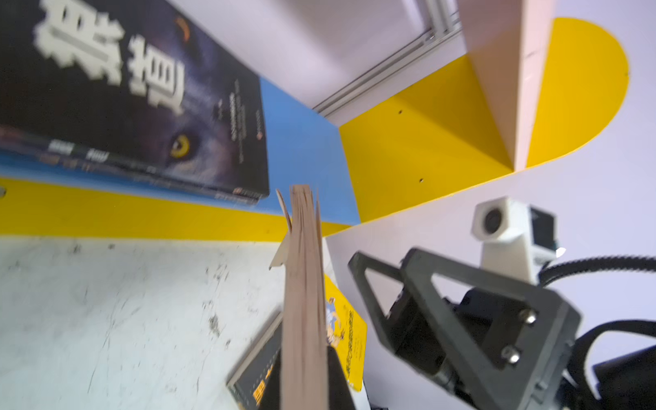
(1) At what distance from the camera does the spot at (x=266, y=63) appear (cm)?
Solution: approximately 54.6 cm
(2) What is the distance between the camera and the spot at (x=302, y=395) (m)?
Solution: approximately 0.066 m
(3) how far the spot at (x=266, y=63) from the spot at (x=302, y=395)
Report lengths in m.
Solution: approximately 0.584 m
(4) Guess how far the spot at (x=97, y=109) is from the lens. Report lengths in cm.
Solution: approximately 17.0 cm
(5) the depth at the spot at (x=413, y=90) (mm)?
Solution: approximately 509 mm
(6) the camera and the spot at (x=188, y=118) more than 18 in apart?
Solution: no
